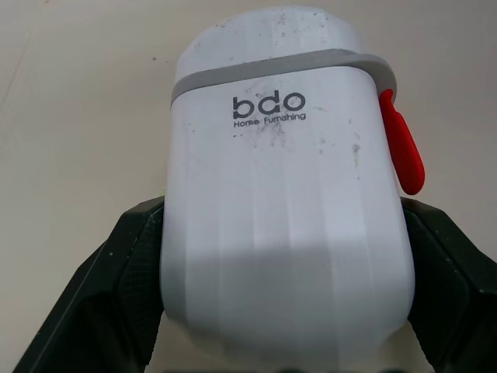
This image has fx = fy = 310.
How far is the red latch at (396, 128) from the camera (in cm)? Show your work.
Actual size ≈ 3.1 cm
Edge pixels: (384, 91), (417, 192)
Apparent size = √((417 - 384)² + (192 - 91)²) = 106 px
Depth = focal length × actual size / apparent size = 310 × 3.1 / 106 = 9.1 cm
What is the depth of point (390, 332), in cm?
6.6
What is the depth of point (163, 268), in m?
0.07
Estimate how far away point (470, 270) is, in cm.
5.9
